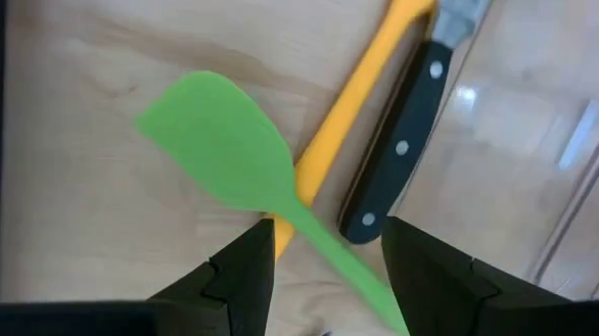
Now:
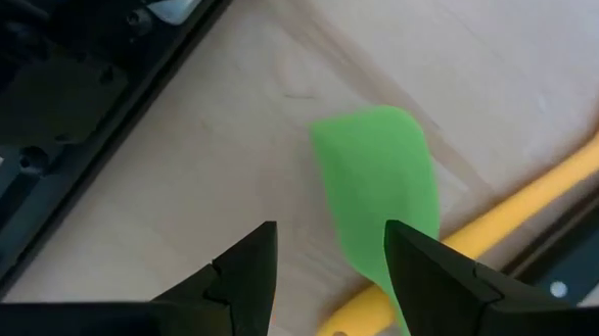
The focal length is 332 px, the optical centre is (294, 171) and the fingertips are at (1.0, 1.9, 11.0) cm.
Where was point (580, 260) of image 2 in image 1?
[413, 117]
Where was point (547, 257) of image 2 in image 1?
[388, 124]
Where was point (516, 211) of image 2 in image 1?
[354, 98]
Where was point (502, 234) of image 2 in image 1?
[350, 122]
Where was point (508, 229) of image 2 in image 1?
[353, 116]
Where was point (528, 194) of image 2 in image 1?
[357, 78]
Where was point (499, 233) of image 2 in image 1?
[347, 123]
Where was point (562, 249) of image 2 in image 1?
[397, 113]
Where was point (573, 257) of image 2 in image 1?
[406, 115]
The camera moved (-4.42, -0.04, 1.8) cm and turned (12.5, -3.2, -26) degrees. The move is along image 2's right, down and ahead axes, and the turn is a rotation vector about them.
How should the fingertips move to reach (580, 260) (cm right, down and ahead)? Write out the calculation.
Same point in image 1: (413, 117)
Lens distortion: small
Corrected for the turn = (413, 117) rotated by (-12.5, 3.2, 26) degrees = (430, 251)
Parallax in x = 430 − 580 = -150 px
Pixels from centre = 430 − 294 = 136 px
Depth = (focal length × move right − pixels from centre × move ahead) / parallax = (332 × (-4.42) − 136 × 1.8) / (-150) = (-1467.44 − 244.8) / (-150) = -1712.24 / (-150) = 11.4 cm
Right of the camera = (x − centre x) × depth / focal length = (580 − 294) × 11.4 / 332 = 9.8 cm
Down from the camera = (y − centre y) × depth / focal length = (260 − 171) × 11.4 / 332 = 3.1 cm
Offset = (right, down, depth) − fingertips = (9.8, 3.1, 11.4) − (1.0, 1.9, 11.0) = (8.8, 1.2, 0.4) cm
Between the fingers? no
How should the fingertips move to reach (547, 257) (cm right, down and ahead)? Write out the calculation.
Same point in image 1: (388, 124)
Lens distortion: small
Corrected for the turn = (388, 124) rotated by (-12.5, 3.2, 26) degrees = (404, 246)
Parallax in x = 404 − 547 = -143 px
Pixels from centre = 404 − 294 = 110 px
Depth = (focal length × move right − pixels from centre × move ahead) / parallax = (332 × (-4.42) − 110 × 1.8) / (-143) = (-1467.44 − 198) / (-143) = -1665.44 / (-143) = 11.6 cm
Right of the camera = (x − centre x) × depth / focal length = (547 − 294) × 11.6 / 332 = 8.8 cm
Down from the camera = (y − centre y) × depth / focal length = (257 − 171) × 11.6 / 332 = 3.0 cm
Offset = (right, down, depth) − fingertips = (8.8, 3.0, 11.6) − (1.0, 1.9, 11.0) = (7.8, 1.1, 0.6) cm
Between the fingers? no
